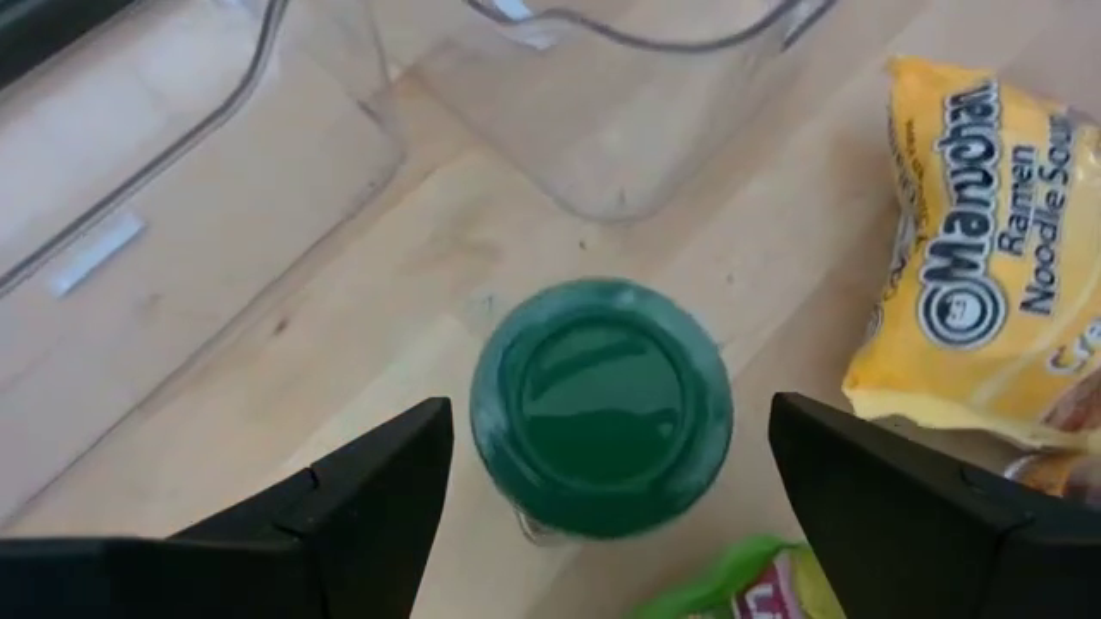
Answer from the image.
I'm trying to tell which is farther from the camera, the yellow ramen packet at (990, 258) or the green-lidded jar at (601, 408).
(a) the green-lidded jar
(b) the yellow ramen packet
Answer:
b
